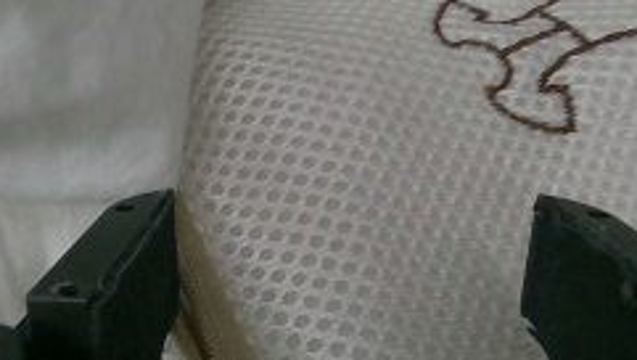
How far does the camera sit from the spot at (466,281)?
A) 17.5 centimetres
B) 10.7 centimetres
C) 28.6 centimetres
B
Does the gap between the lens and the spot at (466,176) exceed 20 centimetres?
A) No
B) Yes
A
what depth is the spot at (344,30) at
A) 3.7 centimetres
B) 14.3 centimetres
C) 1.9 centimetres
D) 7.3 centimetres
B
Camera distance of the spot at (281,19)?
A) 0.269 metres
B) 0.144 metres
B
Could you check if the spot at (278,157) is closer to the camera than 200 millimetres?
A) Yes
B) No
A
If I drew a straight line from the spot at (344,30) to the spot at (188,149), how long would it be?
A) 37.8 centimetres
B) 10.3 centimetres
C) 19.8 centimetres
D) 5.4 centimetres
D
